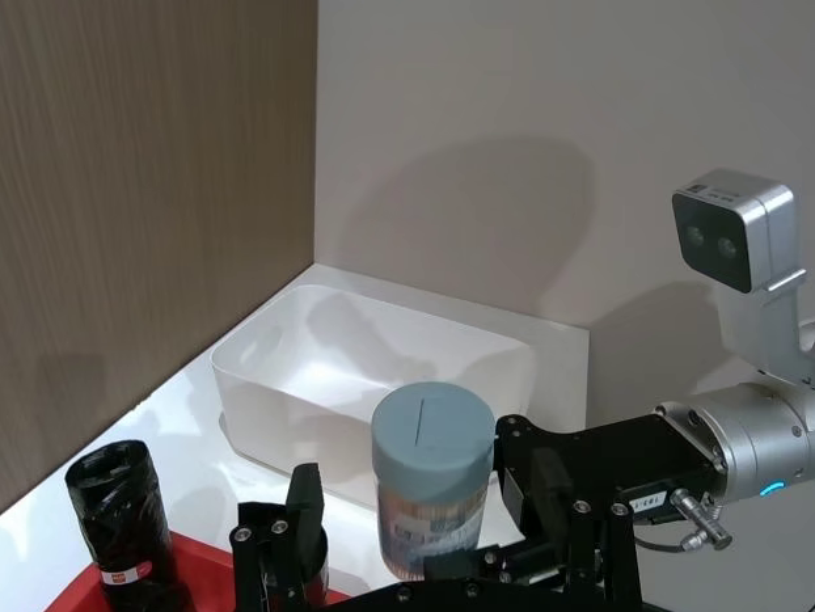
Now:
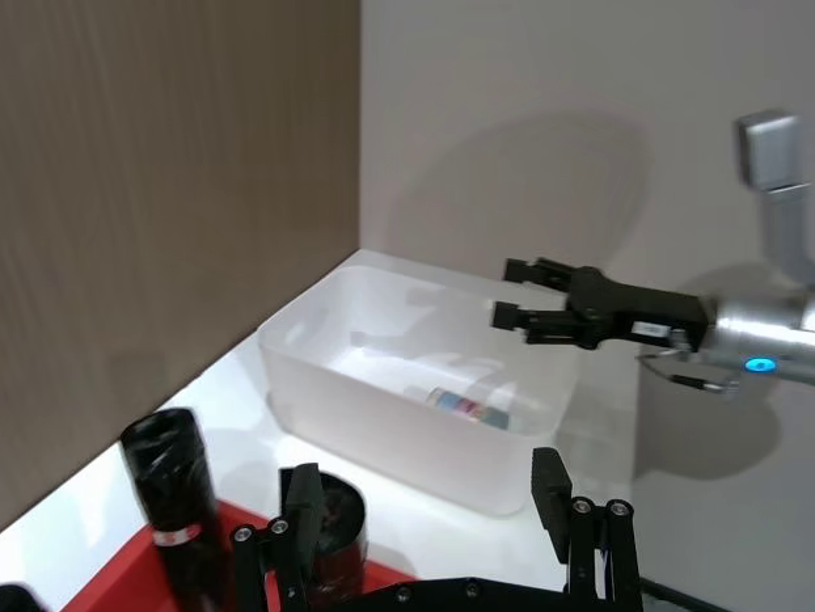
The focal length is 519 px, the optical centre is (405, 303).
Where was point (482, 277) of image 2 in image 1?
[438, 293]
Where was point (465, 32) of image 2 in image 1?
[422, 53]
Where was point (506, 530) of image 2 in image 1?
hidden
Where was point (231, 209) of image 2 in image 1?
[183, 224]
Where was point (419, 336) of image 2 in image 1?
[376, 354]
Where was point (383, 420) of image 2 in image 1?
[341, 443]
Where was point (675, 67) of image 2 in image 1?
[621, 98]
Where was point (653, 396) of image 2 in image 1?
[599, 409]
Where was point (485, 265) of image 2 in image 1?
[440, 281]
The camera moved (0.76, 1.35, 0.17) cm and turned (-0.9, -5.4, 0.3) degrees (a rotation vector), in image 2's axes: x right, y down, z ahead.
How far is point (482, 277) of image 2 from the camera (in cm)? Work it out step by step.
Same point in image 1: (438, 293)
Lens distortion: small
With the camera's turn undone = (438, 293) rotated by (0.9, 5.4, -0.3) degrees = (488, 284)
Disparity in y = 284 - 277 = 7 px, too small to triangulate
Depth ≈ 88.2 cm
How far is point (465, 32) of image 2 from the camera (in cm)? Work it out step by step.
Same point in image 1: (422, 53)
Lens distortion: small
With the camera's turn undone = (422, 53) rotated by (0.9, 5.4, -0.3) degrees = (470, 41)
Disparity in y = 41 - 32 = 9 px, too small to triangulate
Depth ≈ 72.3 cm
